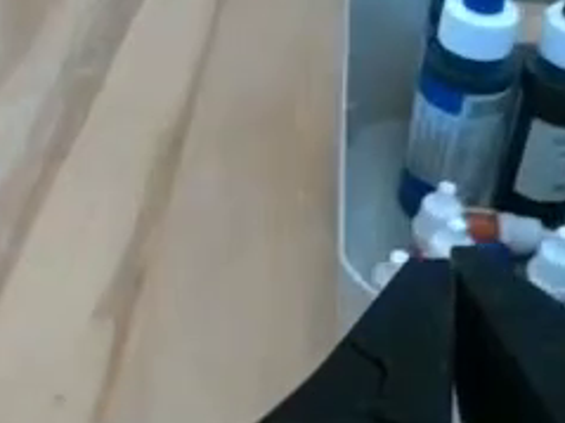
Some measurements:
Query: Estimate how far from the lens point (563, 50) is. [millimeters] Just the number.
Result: 257
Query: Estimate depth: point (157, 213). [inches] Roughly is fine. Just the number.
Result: 13
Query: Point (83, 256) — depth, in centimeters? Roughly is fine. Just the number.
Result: 30
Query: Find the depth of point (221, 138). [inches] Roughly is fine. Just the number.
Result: 14
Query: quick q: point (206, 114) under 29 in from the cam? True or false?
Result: true
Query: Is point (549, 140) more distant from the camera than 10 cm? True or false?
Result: true
